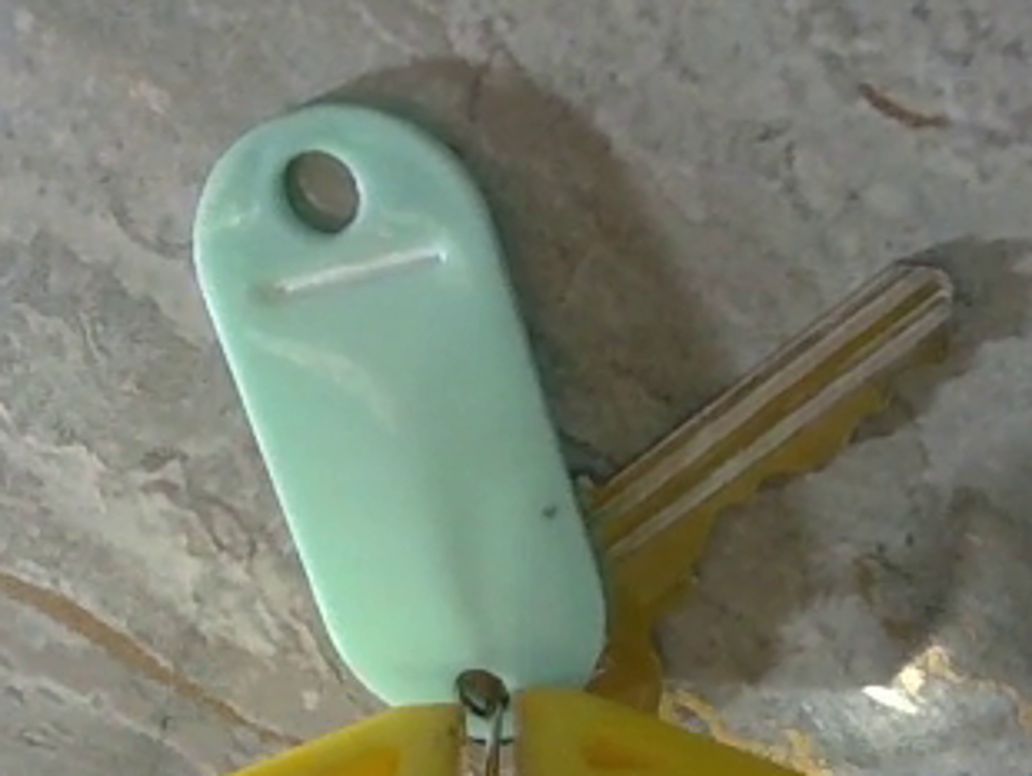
Cropping steadily from the right border, which object starts losing pixels first: the teal tag located at (344,248) or the brass key located at (787,417)? The brass key
Mirror the photo across its vertical centre line. From the teal tag located at (344,248), which way is the brass key located at (787,417) now, left or right? Left
